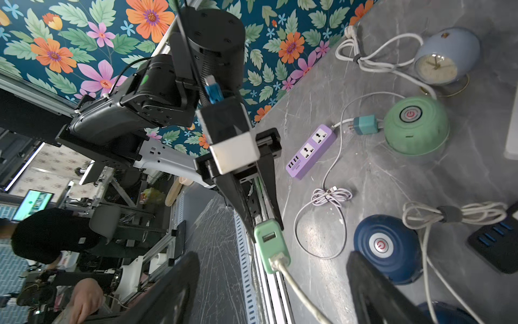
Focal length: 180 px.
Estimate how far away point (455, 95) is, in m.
0.356
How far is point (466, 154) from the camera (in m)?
0.315
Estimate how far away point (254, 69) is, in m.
0.694
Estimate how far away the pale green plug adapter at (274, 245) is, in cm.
18.0
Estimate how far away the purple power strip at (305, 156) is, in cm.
46.6
